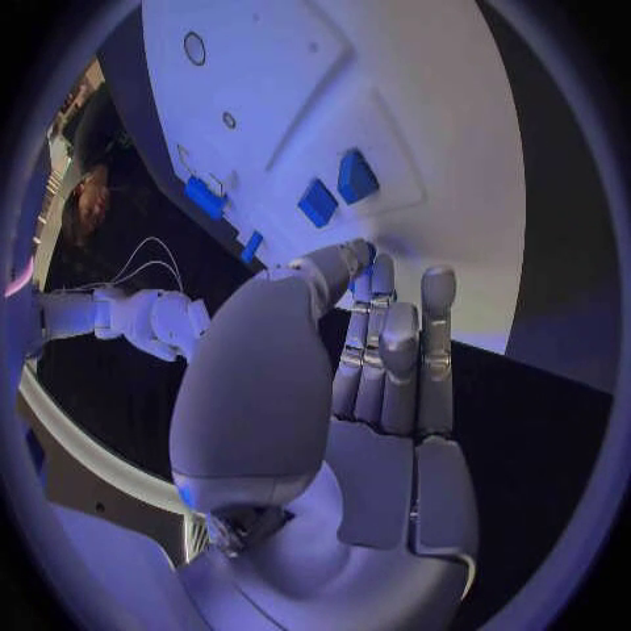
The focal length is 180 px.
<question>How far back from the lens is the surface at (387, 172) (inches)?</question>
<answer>Looks like 2.9 in.</answer>
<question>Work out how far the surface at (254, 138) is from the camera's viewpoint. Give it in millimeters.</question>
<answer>About 98 mm.</answer>
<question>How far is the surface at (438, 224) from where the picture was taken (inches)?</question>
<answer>Estimated at 3.3 in.</answer>
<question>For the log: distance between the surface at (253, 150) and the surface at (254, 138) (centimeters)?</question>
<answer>Estimated: 1.3 cm.</answer>
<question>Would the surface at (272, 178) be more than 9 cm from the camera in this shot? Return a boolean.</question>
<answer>true</answer>
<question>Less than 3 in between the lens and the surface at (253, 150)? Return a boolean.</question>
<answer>false</answer>
